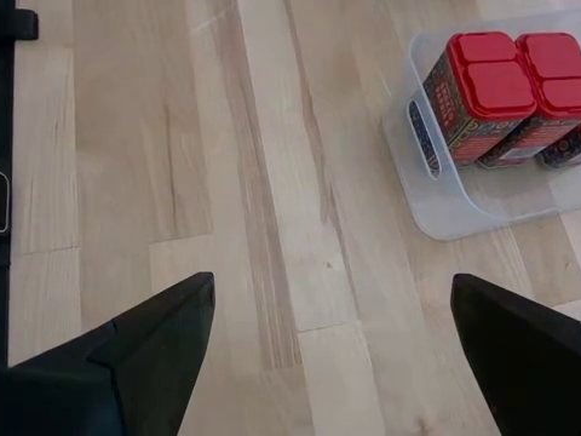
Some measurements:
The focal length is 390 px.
L/R of the red spice box @ column 564, row 89 w.r.t. gripper: Right.
the red spice box @ column 564, row 89 up/down from approach axis (gripper frame): 46 millimetres up.
TCP to the red spice box @ column 564, row 89 along tool axis: 169 millimetres.
